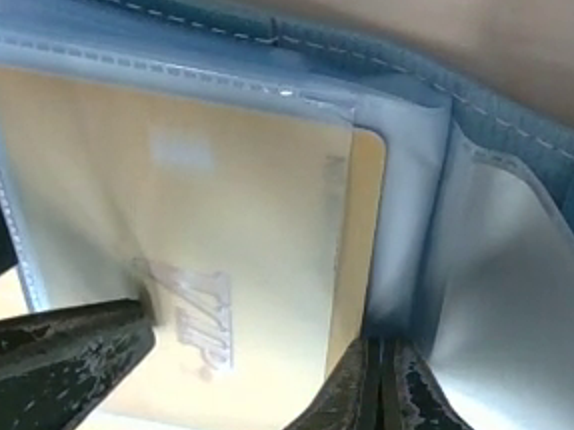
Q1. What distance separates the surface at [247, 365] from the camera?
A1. 0.151 m

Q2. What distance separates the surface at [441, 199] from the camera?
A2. 0.116 m

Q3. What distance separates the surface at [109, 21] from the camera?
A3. 0.116 m

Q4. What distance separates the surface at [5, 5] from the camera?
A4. 0.120 m

